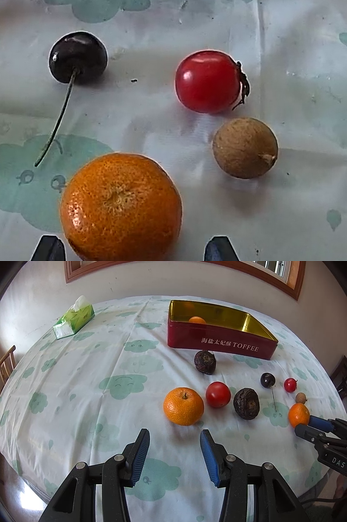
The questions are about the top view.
I'm curious how wide the brown longan at column 244, row 147 is. Spell it out.
Answer:
One inch.
I'm curious how wide the dark cherry at column 77, row 57 is. Spell it out.
Answer:
One inch.
For my depth test, please say which of the dark cherry at column 77, row 57 and the brown longan at column 244, row 147 is the farther object.
Answer:
The dark cherry.
Tell me the distance between the brown longan at column 244, row 147 and the dark cherry at column 77, row 57. Spell it out.
Answer:
Three inches.
